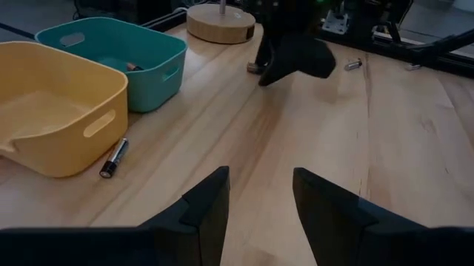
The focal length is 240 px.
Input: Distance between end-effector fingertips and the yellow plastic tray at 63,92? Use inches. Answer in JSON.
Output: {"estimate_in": 11.0}
